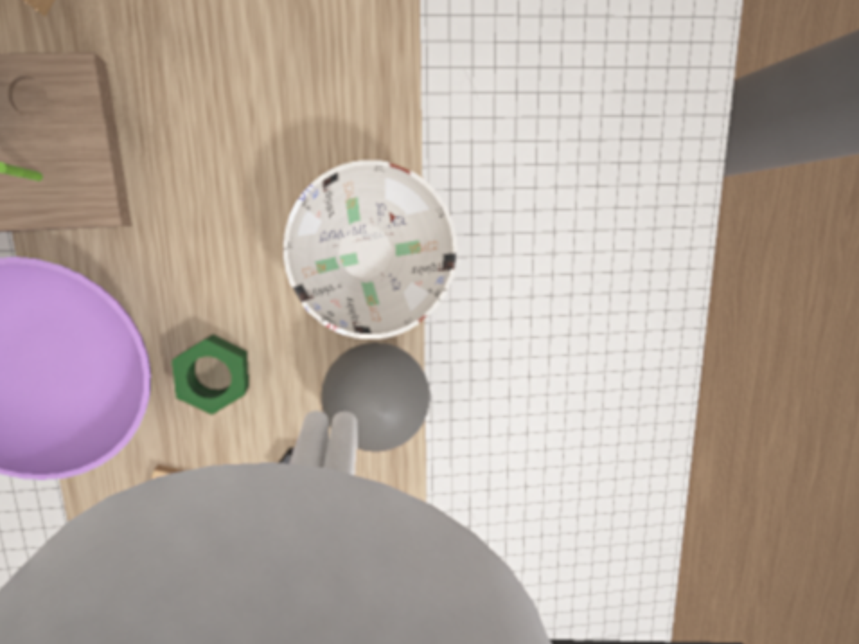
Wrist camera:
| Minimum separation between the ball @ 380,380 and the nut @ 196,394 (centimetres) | 4.4 |
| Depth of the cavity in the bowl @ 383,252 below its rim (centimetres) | 4.5 |
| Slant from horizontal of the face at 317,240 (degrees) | 56 |
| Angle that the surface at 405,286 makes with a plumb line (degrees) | 34 |
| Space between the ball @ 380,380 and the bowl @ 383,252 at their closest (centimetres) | 0.8 |
